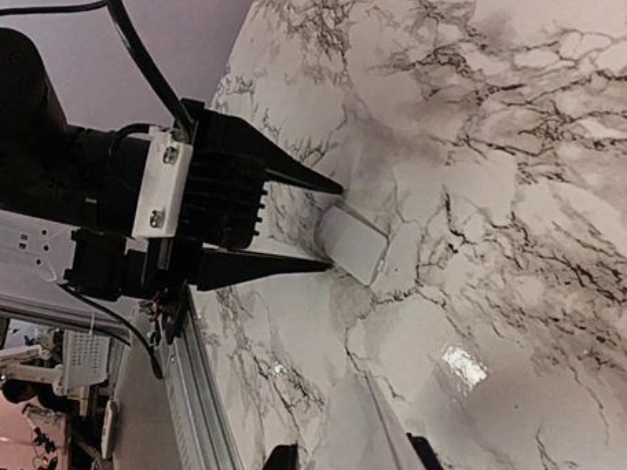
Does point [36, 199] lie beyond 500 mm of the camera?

no

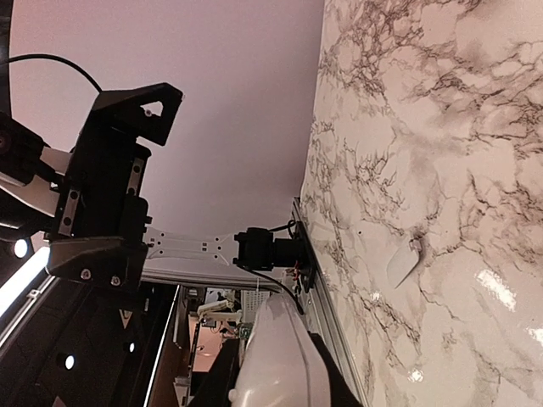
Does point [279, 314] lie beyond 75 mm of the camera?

yes

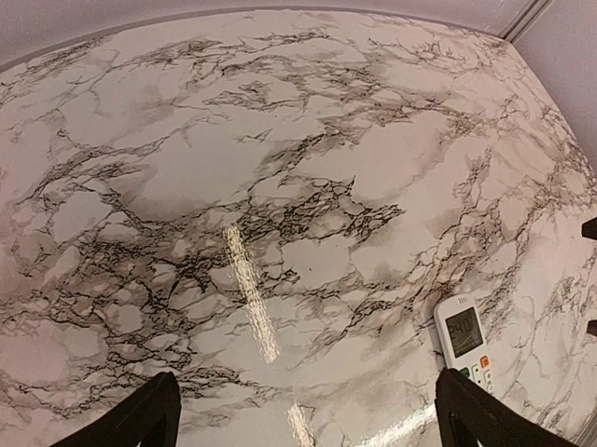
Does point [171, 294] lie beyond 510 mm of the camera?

no

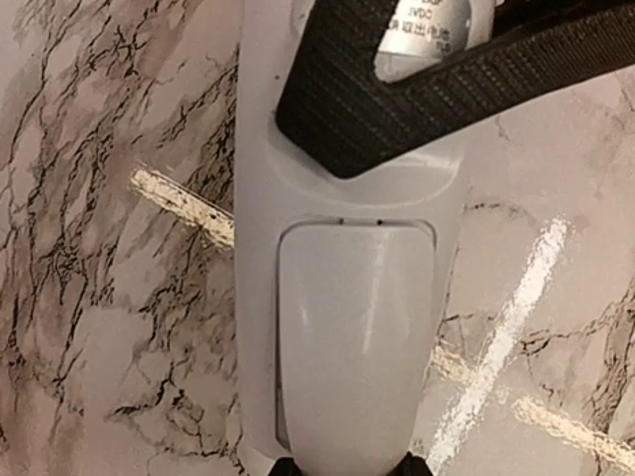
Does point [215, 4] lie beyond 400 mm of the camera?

no

